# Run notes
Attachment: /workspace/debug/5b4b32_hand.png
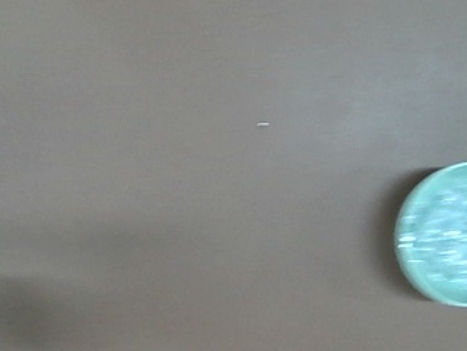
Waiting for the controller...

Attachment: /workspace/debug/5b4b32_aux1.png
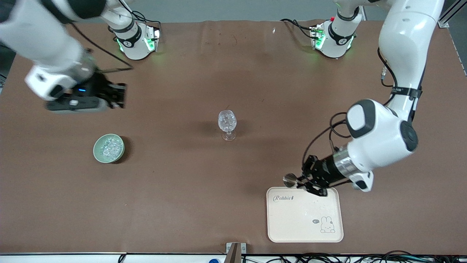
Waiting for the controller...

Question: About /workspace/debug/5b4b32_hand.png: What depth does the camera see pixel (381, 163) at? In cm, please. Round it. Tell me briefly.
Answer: Around 57cm.

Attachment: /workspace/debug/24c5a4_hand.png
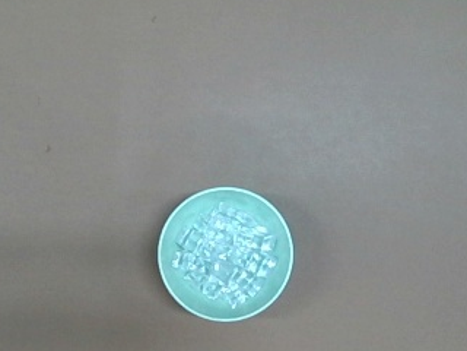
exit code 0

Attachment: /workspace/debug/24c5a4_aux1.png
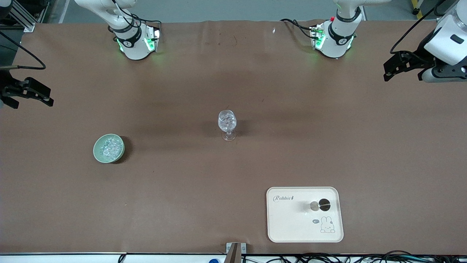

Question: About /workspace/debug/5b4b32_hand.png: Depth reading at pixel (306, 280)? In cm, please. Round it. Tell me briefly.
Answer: Depth: 57cm.

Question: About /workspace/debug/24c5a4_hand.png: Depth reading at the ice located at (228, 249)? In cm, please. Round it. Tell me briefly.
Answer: The depth is 59cm.

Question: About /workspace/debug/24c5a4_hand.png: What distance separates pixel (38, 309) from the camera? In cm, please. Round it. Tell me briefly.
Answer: I'd estimate 61cm.

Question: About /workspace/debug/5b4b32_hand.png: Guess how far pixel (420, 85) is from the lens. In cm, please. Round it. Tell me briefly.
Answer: Somewhere near 57cm.

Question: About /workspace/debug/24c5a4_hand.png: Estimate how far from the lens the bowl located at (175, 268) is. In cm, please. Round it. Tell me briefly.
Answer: 58cm or so.

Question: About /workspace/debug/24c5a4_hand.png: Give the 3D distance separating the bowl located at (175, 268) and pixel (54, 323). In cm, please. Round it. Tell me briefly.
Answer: Roughly 15cm.

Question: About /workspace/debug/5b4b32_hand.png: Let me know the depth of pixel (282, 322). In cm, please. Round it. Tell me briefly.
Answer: About 57cm from the camera.

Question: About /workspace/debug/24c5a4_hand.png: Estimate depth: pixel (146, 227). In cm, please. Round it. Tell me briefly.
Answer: The camera is 61cm from pixel (146, 227).

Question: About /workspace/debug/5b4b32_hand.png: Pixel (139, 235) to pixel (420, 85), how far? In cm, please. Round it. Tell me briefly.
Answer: They're about 32cm apart.

